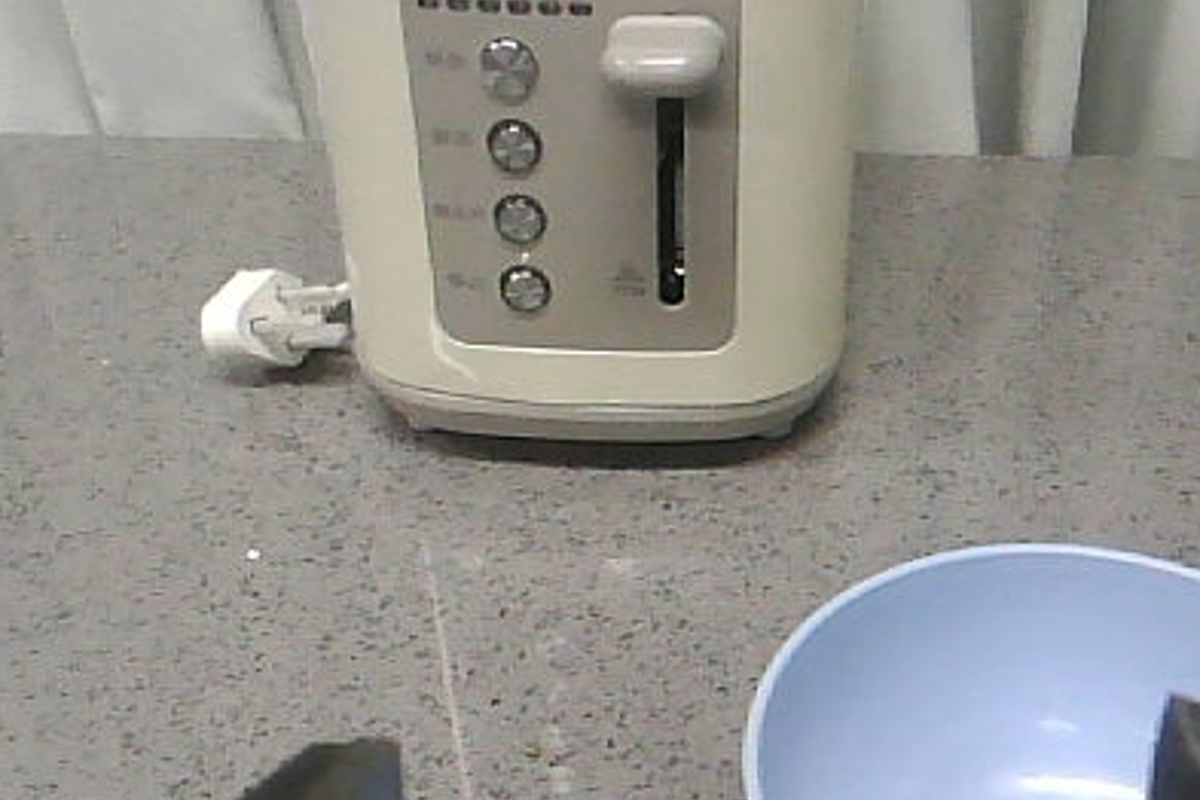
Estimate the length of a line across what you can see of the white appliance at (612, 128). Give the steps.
Physical span: about 14.0 cm
Opposite edges: (325, 128), (850, 128)
Span in the image = 850 - 325 = 525 px
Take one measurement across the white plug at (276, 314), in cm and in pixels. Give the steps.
Physical span: about 2.9 cm
Opposite edges: (276, 273), (276, 364)
Span in the image = 364 - 273 = 91 px
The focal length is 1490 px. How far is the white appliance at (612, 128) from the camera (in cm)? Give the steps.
Depth = focal length * physical span / span in the image = 1490 * 14.0 / 525 = 39.7 cm
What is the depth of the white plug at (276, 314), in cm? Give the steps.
Depth = focal length * physical span / span in the image = 1490 * 2.9 / 91 = 47.5 cm
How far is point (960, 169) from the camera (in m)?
0.65
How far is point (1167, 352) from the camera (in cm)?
51.9
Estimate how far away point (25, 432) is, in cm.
46.2
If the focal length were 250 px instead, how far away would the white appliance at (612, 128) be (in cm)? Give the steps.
Depth = focal length * physical span / span in the image = 250 * 14.0 / 525 = 6.7 cm
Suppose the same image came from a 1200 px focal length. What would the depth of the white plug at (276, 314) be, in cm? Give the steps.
Depth = focal length * physical span / span in the image = 1200 * 2.9 / 91 = 38.2 cm
